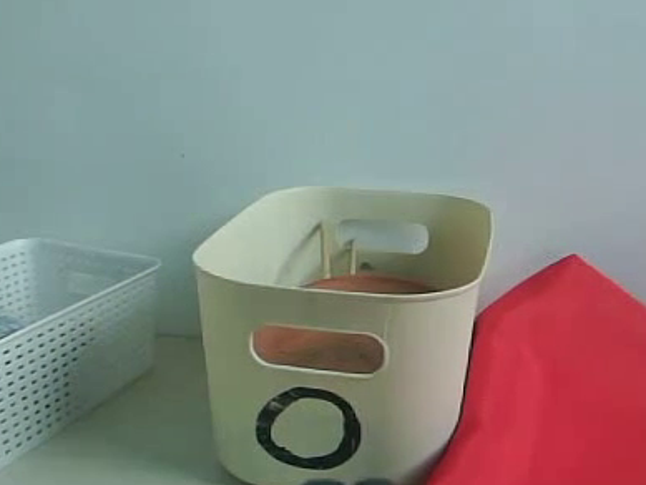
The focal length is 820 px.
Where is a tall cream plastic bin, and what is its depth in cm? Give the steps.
Location: (293, 427)
Opposite edges: (202, 335), (468, 343)
Size in the image = √((468 − 202)² + (343 − 335)²) = 266 px
Actual size ≈ 15.6 cm
Depth = focal length × actual size / size in the image = 820 × 15.6 / 266 = 48.1 cm
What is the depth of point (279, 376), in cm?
46.9
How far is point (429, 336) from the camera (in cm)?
44.9
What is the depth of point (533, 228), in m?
0.664
